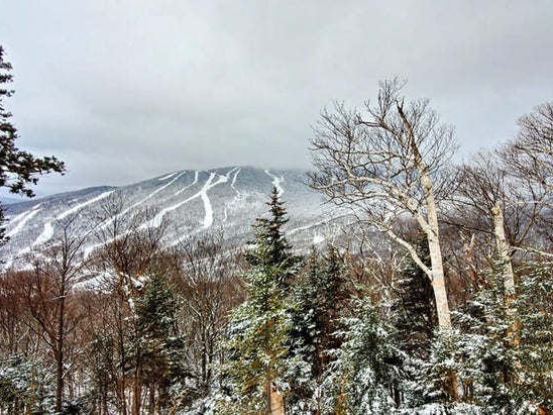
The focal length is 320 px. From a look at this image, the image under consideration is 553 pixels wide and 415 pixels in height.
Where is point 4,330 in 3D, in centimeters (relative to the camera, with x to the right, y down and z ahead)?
(-1939, 878, 2238)

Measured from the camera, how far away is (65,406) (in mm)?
14831

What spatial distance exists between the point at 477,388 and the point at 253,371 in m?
5.74

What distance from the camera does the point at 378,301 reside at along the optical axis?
1050 centimetres

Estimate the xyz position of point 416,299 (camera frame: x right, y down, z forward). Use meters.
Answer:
(5.44, 3.58, 12.66)

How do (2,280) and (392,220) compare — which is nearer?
(392,220)

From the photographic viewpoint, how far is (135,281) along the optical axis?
11.2 metres

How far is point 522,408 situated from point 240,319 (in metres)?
7.05

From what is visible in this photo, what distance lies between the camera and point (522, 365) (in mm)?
4746

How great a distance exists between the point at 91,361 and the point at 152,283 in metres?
6.48

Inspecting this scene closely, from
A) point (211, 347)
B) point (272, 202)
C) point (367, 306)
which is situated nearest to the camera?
point (367, 306)

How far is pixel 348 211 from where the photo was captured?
8827mm

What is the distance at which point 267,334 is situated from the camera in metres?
9.08

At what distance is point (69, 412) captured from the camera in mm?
13868

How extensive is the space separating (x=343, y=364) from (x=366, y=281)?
828 centimetres

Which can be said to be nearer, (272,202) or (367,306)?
(367,306)

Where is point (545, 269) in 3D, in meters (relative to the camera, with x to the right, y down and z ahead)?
(4.16, 0.95, 5.08)

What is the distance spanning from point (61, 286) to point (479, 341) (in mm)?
12893

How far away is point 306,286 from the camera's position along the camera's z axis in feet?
44.9

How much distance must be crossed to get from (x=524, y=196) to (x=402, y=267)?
5.03m

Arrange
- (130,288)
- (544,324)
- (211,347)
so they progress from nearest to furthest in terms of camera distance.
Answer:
(544,324), (130,288), (211,347)

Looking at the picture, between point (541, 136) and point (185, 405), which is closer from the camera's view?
point (541, 136)

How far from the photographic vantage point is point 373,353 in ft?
27.7
